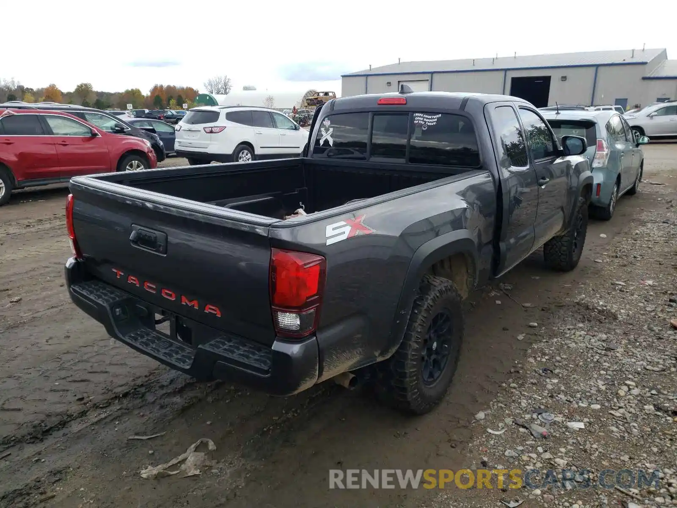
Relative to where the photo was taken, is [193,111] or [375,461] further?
[193,111]

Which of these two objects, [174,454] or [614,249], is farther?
[614,249]

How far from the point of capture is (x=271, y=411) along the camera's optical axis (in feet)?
10.8

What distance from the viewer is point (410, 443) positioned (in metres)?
3.03

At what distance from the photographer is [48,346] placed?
160 inches

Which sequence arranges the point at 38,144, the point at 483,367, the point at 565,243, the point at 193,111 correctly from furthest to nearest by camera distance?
the point at 193,111 > the point at 38,144 > the point at 565,243 > the point at 483,367

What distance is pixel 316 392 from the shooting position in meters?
3.52

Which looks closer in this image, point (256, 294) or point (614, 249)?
point (256, 294)

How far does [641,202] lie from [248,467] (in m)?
9.98

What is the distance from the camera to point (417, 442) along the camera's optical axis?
304cm

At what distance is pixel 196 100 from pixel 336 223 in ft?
196

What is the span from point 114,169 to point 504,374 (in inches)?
388

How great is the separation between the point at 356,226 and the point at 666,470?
2.17 meters

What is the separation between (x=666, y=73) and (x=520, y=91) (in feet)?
34.4

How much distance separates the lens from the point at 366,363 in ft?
8.69

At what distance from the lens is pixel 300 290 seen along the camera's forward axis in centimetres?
221

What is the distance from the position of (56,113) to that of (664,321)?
10.8m

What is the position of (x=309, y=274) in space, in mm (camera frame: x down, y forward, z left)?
(90, 2223, 127)

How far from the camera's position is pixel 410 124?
412 cm

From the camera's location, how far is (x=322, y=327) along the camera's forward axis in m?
2.36

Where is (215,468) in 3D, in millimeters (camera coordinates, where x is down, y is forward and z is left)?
(1174, 2777, 672)

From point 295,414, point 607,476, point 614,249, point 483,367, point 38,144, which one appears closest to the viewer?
point 607,476

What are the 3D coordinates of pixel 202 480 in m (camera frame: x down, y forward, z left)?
(1.20, 2.69, 0.72)
